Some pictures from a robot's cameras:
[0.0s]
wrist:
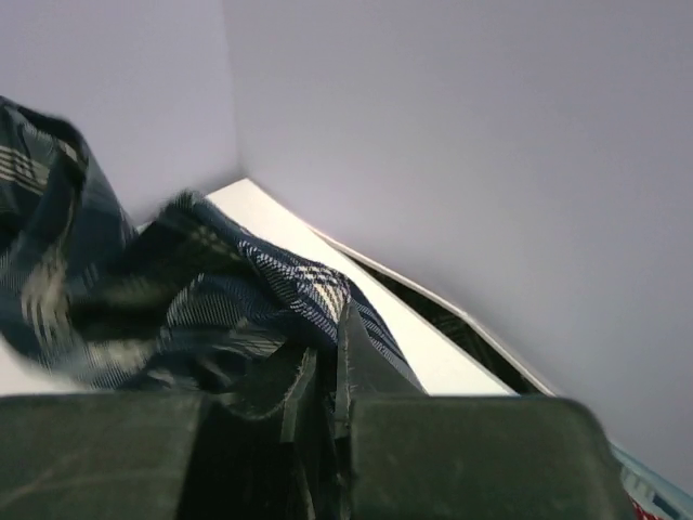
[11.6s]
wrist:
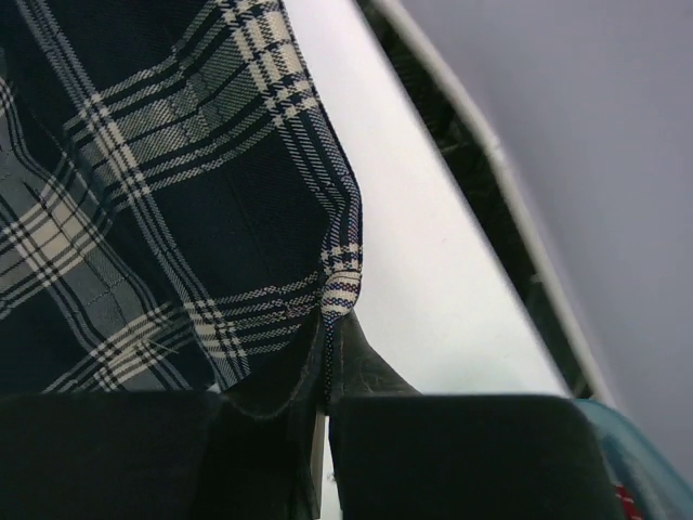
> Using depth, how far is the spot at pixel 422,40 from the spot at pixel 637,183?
23.5 cm
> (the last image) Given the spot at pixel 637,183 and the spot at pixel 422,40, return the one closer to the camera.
The spot at pixel 637,183
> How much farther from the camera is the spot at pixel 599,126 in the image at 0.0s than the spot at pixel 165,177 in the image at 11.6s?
30.3 cm
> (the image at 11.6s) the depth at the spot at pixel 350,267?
14.7 cm
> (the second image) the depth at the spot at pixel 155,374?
24.4 cm
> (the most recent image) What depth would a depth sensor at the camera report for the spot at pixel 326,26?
36.7 cm
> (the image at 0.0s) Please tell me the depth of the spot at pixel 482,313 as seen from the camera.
75.2 cm
